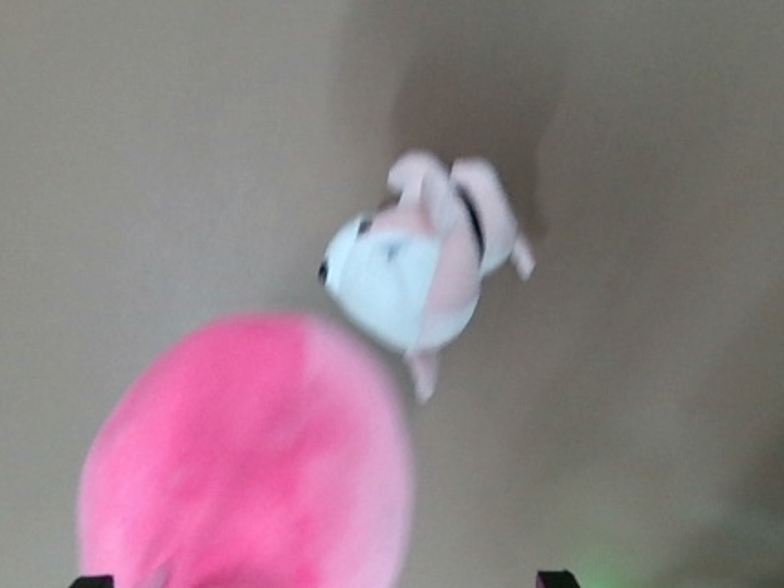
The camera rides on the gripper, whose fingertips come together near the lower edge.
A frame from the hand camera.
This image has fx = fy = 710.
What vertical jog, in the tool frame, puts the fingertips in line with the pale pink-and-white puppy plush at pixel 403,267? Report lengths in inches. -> Nudge it 2.4 inches up.
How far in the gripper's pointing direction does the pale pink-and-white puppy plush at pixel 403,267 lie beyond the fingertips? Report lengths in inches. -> 12.6 inches forward.
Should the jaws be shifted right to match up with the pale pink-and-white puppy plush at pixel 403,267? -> yes
